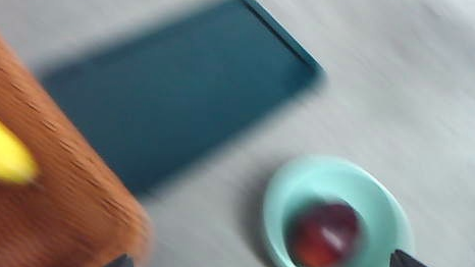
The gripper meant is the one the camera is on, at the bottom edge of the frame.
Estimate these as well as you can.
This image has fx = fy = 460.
1. The bowl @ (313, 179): left or right of the hand?
right
2. how far do I still have to push forward to be even with the bowl
A rough figure will do.
Roughly 0.28 m ahead of the tips.
